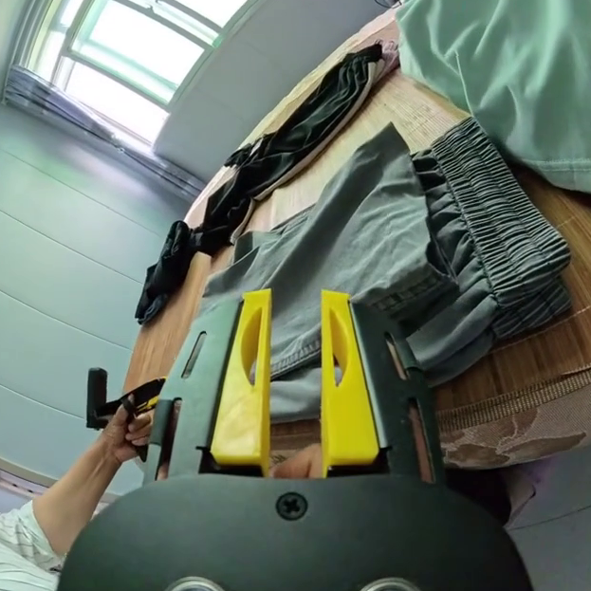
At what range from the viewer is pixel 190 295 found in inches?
32.22

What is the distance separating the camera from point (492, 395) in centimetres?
14.2

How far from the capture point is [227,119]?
1.98 m

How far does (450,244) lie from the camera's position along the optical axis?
7.28 inches

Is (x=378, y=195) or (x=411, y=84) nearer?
(x=378, y=195)

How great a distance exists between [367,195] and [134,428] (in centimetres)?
45.5

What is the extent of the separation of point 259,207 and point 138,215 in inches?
83.10

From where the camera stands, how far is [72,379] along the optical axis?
1322 millimetres

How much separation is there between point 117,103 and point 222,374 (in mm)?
3093

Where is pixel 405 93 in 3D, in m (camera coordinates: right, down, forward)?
(0.210, -0.389, 0.398)

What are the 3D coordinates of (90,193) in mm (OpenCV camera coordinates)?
(-1836, -928, 1857)

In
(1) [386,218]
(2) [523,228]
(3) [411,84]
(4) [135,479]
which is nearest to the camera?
(2) [523,228]

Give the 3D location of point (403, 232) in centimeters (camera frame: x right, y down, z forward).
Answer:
(8.4, -4.9, 19.3)

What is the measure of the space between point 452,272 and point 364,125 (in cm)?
43.3

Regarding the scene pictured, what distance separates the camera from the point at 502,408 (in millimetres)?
132

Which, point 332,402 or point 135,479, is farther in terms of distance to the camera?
point 135,479

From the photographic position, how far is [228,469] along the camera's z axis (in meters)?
0.06

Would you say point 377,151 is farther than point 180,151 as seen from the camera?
No

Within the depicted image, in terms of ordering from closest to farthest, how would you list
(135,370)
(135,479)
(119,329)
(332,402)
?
(332,402)
(135,370)
(135,479)
(119,329)

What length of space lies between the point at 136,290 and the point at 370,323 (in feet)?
7.45

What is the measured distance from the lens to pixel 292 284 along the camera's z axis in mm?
319

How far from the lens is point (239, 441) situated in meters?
0.06

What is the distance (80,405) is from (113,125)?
2.51m
